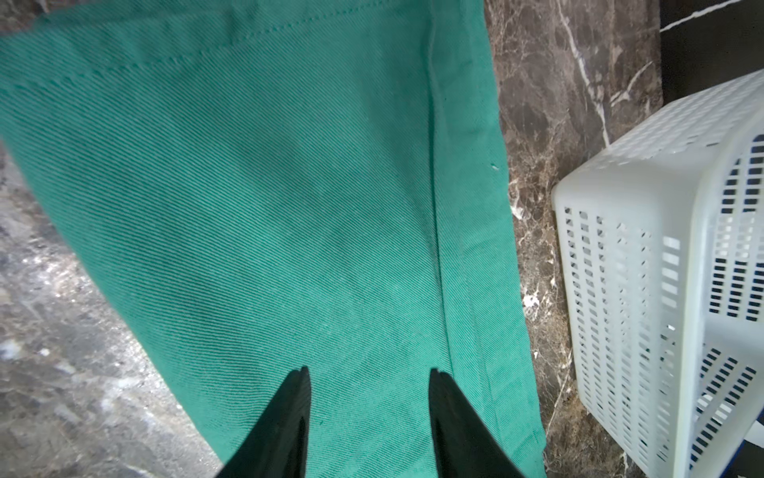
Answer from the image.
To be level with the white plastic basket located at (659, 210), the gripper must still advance 8.4cm.
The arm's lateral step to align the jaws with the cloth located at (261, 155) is 5.5cm left.
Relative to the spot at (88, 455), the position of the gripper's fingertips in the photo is higher.
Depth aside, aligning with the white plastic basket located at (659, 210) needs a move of 16.7cm right and 2.8cm up.
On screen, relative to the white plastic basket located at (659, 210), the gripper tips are lower.
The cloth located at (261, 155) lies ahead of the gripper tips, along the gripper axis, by 6.8cm.
